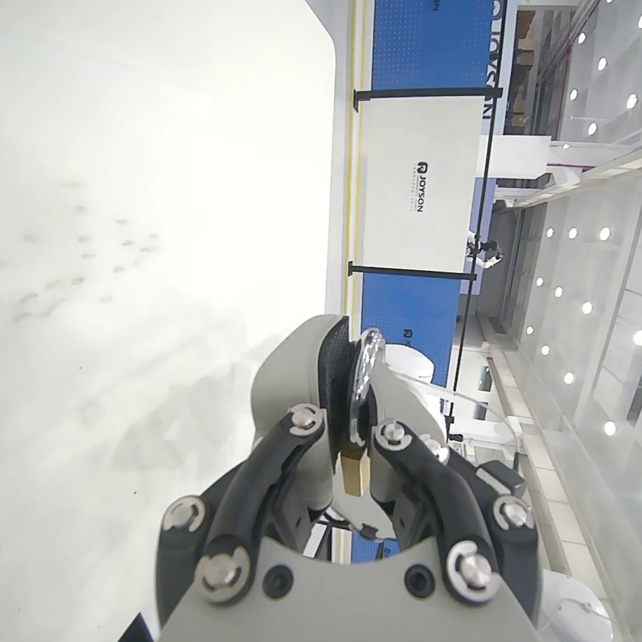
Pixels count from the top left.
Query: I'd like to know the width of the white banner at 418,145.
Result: Around 1.02 m across.
